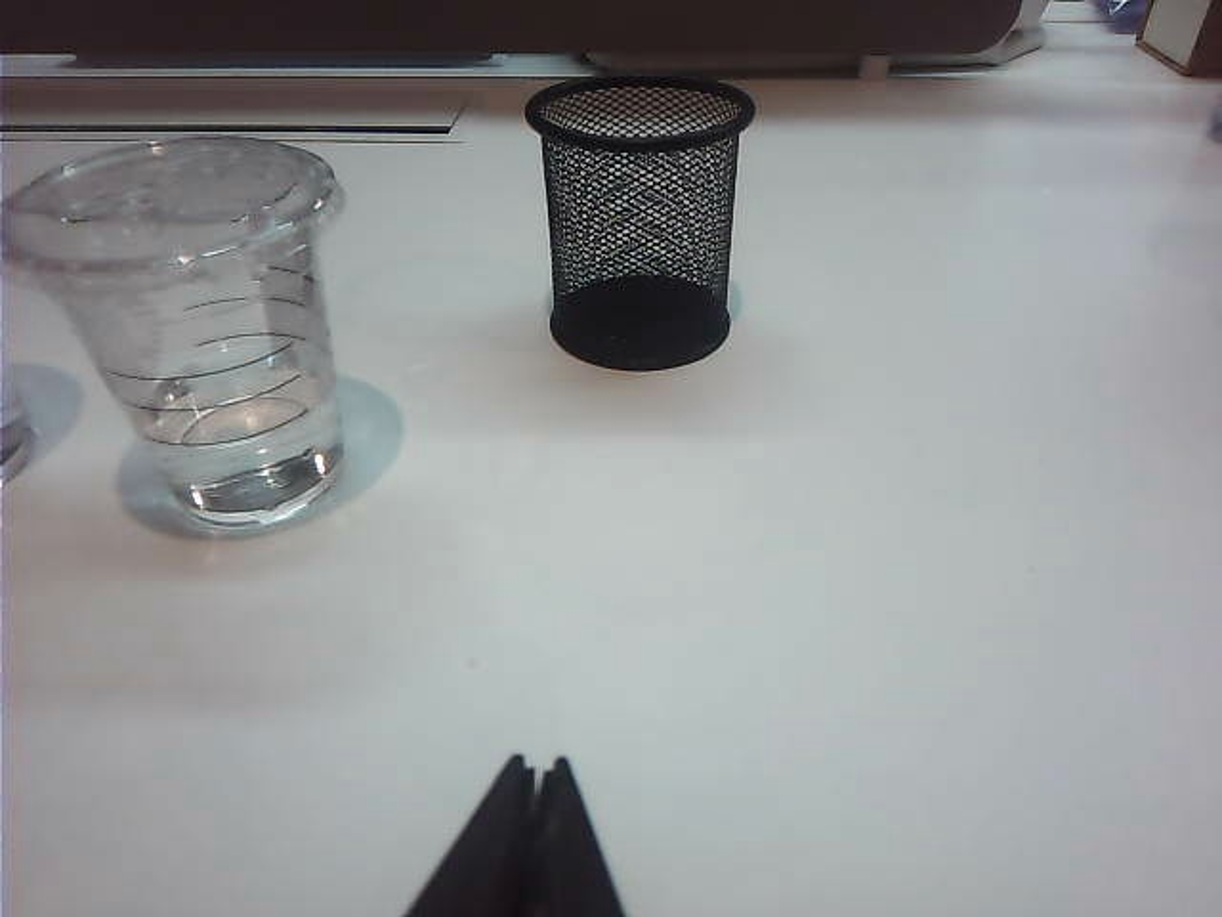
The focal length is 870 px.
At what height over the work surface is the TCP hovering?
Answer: Around 0.117 m.
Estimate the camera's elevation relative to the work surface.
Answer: Around 0.205 m.
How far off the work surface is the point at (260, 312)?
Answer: Around 0.080 m.
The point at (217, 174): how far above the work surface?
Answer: Around 0.109 m.
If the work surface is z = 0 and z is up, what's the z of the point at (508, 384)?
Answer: Around 0.000 m.
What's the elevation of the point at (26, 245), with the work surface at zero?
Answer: Around 0.106 m.
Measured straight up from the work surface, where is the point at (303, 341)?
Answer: Around 0.063 m.
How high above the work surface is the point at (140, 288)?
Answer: Around 0.096 m.
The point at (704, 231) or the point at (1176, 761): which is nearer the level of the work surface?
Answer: The point at (1176, 761).
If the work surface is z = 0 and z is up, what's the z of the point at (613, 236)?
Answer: Around 0.060 m.
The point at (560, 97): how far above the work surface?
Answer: Around 0.102 m.
